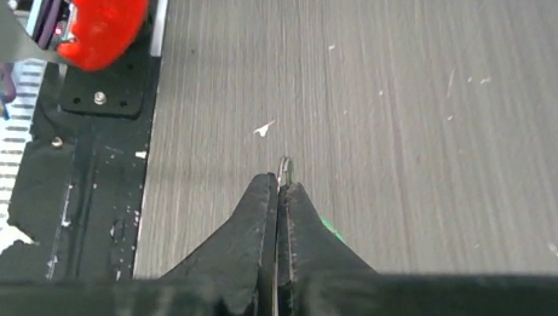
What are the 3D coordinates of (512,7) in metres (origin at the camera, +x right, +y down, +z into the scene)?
(0.272, -0.175, 0.593)

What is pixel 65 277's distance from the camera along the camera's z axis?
0.407m

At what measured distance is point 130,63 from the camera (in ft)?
1.579

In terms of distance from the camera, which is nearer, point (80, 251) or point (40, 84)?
point (80, 251)

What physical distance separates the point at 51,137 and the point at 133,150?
6.9cm

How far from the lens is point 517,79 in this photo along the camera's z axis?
549 mm

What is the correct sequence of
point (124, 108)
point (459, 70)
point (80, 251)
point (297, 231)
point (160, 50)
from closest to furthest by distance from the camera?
point (297, 231), point (80, 251), point (124, 108), point (160, 50), point (459, 70)

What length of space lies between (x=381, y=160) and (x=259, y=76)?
0.463ft

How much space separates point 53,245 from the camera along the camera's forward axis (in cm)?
41.3

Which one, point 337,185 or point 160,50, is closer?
point 337,185

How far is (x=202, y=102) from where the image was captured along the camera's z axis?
0.486m

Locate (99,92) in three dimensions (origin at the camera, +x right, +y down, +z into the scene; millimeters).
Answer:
(-156, -58, 458)

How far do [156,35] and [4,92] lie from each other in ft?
0.477

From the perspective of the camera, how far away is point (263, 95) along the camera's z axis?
498 millimetres

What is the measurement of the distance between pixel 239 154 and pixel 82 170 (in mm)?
132

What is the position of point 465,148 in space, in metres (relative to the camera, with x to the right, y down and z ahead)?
(0.181, -0.010, 0.505)

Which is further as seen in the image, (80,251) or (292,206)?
(80,251)

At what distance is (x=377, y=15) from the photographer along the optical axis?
55.8cm

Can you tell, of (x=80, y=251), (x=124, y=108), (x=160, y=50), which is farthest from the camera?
(x=160, y=50)

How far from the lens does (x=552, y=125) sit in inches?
20.94

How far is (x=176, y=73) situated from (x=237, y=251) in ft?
1.387

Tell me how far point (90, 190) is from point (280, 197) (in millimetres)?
347

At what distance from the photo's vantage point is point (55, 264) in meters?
0.410
